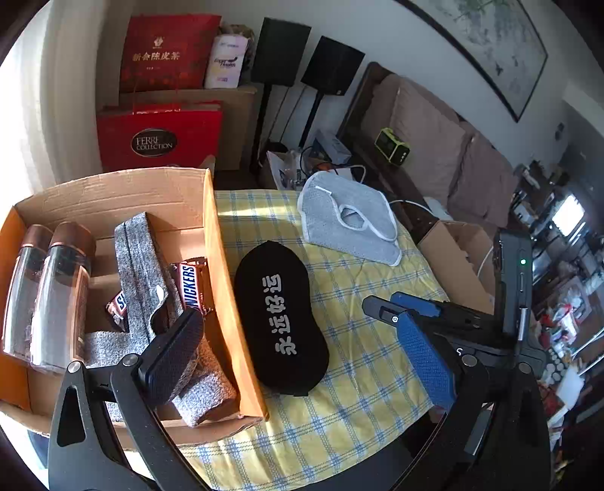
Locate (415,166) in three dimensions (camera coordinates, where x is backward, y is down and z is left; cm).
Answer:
(-88.7, -33.3, -50.5)

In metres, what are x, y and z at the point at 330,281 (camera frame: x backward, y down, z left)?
(-0.309, 0.051, -0.041)

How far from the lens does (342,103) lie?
0.963 m

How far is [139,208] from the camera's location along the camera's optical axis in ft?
0.773

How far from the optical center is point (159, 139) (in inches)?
16.94

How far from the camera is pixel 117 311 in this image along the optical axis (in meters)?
0.173

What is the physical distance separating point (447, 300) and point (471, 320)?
22.8cm

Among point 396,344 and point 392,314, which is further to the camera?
point 396,344

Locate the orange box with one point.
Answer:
[223, 287]

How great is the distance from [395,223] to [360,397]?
345 mm

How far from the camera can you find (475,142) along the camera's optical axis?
102.3 cm

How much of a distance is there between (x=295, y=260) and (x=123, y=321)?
21.5cm

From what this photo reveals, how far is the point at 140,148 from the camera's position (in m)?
0.423

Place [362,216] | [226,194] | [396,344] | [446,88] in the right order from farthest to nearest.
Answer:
[446,88] → [362,216] → [226,194] → [396,344]

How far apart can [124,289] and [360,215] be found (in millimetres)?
384

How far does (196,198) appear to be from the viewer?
0.846 ft

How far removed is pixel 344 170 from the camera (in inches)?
33.31

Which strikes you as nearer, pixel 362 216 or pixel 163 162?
pixel 362 216

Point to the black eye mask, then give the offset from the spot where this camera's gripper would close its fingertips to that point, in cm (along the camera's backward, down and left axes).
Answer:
[281, 321], offset (-10.7, 4.9, 1.9)
